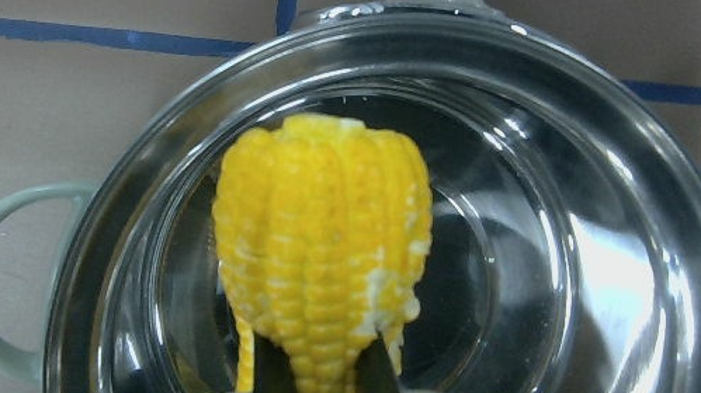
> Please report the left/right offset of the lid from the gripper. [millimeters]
118 mm to the right
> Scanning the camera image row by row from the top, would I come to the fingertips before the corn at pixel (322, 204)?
no
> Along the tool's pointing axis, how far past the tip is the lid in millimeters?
126 mm
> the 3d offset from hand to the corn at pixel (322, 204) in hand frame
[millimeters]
1 mm to the right, then 42 mm up, then 7 mm back
